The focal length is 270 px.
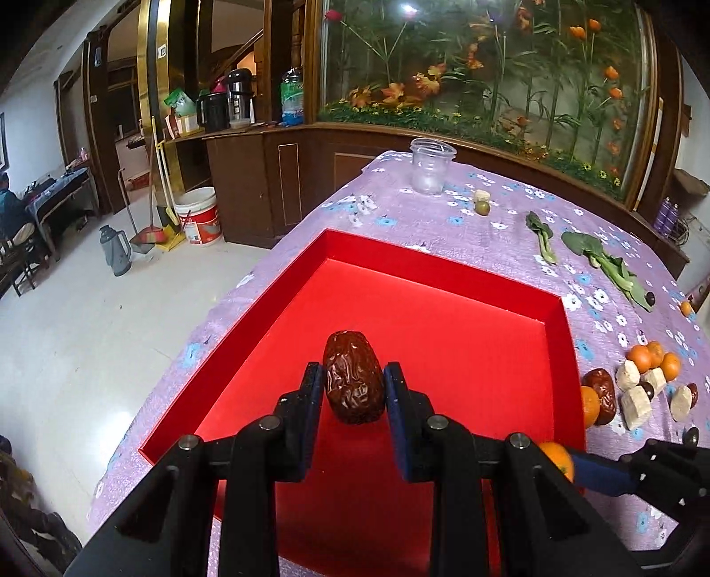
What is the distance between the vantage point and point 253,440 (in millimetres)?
69

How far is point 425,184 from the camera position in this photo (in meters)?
0.419

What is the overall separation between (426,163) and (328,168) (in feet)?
3.507

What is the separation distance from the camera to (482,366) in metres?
0.184

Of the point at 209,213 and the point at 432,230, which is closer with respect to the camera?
the point at 432,230

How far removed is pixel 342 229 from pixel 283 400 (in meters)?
0.251

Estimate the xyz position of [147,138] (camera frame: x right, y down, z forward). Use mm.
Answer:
(-1470, -1142, 1266)

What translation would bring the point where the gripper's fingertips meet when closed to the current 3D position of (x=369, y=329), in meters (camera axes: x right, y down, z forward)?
(0.012, -0.011, 0.077)

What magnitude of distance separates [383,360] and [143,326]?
1448 millimetres

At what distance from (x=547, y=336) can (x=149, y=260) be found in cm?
209.9

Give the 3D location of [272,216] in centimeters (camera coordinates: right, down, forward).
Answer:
(-46.0, -46.8, 144.9)

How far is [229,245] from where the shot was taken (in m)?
1.619

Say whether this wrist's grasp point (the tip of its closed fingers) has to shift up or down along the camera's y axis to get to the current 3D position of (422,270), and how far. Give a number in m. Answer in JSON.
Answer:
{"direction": "up", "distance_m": 0.061}

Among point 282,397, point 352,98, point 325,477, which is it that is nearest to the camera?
point 282,397

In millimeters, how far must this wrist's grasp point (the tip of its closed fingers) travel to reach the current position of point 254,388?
77

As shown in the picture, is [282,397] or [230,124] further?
[230,124]

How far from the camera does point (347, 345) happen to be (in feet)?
0.393

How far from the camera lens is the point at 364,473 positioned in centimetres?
12.9

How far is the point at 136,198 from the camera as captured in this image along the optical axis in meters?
2.427

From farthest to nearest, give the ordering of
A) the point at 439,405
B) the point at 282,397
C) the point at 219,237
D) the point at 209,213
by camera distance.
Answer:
the point at 219,237
the point at 209,213
the point at 439,405
the point at 282,397

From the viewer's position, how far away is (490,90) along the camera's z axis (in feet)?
2.883

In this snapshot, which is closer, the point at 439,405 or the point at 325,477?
the point at 325,477

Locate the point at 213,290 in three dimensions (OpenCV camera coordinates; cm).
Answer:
(-74.8, -4.6, 132.0)

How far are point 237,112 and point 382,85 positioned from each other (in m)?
0.873

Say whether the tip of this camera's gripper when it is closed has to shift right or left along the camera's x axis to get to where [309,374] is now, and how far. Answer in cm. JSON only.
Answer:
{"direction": "left", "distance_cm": 1.8}

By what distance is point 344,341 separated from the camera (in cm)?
12.2

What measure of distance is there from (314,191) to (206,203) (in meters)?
0.712
